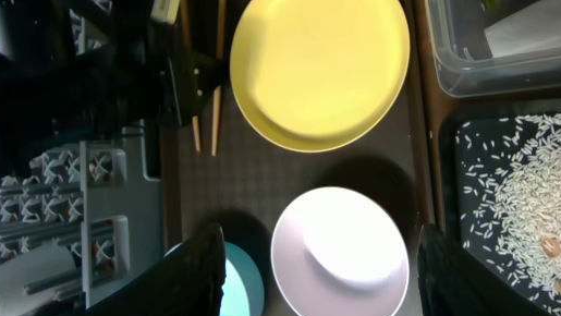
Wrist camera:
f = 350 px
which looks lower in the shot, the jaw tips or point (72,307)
In the shot, point (72,307) appears lower than the jaw tips.
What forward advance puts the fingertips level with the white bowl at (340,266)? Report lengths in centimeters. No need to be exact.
17 cm ahead.
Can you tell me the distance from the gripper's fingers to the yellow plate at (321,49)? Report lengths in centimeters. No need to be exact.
It's 28 cm.
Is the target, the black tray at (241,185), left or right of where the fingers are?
Left, as far as I can tell.
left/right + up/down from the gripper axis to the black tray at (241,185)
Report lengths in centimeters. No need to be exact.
The gripper should go 8 cm left and 15 cm down.
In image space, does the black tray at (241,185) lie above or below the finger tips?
In the image, the black tray at (241,185) is above the finger tips.
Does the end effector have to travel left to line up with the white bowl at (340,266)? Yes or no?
no
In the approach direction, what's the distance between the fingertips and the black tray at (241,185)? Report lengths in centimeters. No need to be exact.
Around 25 cm forward.
